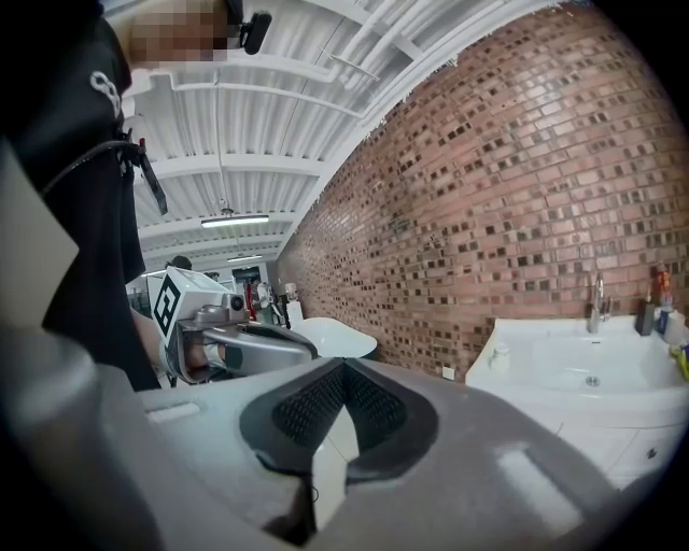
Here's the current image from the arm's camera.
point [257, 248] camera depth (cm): 506.7
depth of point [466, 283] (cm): 81.9
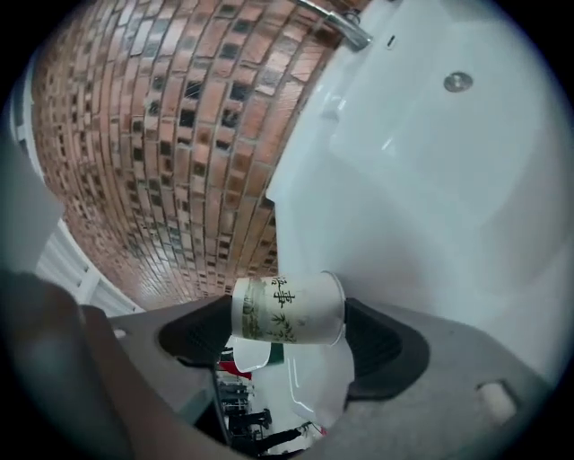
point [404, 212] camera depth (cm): 9.4
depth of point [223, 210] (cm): 47.7
